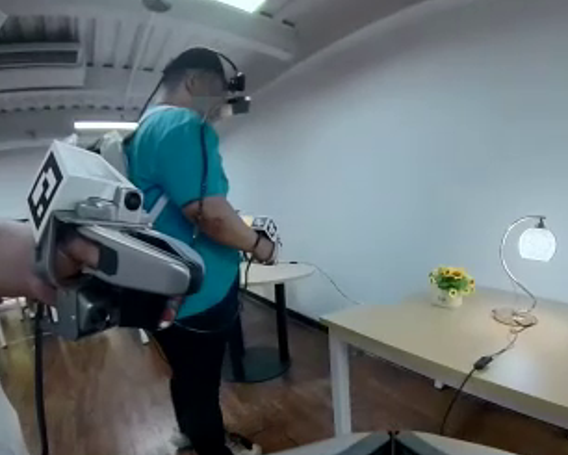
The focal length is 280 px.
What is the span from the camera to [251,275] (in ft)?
5.68

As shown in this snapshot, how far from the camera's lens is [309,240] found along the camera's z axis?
2.61 m

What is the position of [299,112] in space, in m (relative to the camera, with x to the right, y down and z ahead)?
(0.104, -1.080, 2.725)

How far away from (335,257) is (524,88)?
5.830 ft

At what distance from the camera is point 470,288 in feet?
2.83

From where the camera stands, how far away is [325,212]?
2.40 meters

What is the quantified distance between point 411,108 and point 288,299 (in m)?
2.14

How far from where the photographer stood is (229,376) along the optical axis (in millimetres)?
1847

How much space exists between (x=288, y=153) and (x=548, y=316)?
101.99 inches

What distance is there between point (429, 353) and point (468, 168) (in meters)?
1.20

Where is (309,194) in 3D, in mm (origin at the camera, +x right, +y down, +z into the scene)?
(215, -299, 2594)

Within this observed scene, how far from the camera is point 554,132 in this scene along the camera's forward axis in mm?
938

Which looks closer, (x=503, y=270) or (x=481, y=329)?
(x=481, y=329)

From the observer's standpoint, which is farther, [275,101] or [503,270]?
[275,101]

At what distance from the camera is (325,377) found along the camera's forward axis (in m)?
1.70

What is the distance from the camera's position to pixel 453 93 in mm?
1418

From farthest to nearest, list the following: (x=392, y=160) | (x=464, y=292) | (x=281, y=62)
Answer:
(x=281, y=62), (x=392, y=160), (x=464, y=292)

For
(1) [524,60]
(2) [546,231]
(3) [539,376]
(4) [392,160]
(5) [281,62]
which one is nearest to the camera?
(3) [539,376]

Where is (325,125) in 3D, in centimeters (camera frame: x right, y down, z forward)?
(31.1, -86.2, 240.1)

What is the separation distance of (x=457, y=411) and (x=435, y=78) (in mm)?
2011

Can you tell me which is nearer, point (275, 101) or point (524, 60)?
point (524, 60)

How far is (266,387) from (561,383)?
167.7cm

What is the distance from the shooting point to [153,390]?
173.8cm
